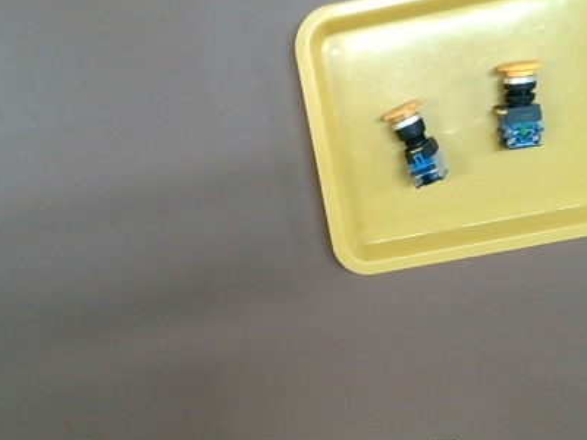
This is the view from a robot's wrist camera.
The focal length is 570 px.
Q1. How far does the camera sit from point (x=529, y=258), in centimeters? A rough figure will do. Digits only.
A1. 60

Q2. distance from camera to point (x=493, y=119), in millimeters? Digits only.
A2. 569

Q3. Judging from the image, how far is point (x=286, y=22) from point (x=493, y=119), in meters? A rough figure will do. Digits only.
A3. 0.23

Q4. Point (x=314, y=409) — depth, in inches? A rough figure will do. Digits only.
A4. 26

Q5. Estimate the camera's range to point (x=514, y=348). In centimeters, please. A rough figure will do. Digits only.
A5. 63

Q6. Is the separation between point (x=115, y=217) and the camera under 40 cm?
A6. No.

